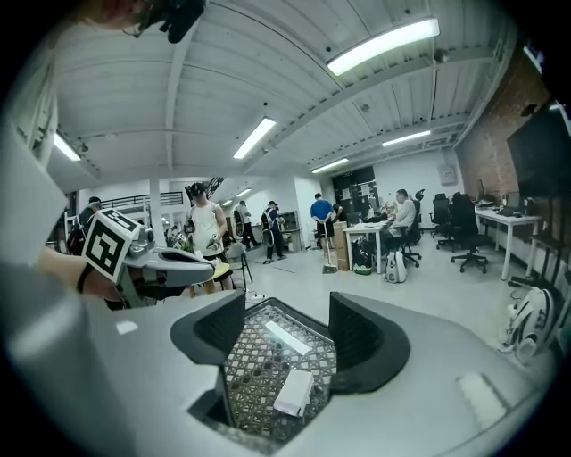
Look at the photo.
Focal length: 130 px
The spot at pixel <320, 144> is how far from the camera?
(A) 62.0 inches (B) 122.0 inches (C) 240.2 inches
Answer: B
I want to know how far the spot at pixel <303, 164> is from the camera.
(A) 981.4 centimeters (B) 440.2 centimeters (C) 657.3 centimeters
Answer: B
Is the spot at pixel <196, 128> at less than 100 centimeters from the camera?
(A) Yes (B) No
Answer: B
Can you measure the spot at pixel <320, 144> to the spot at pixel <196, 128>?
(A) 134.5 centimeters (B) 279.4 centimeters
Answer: B
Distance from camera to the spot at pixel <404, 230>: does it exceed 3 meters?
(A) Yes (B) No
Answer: B
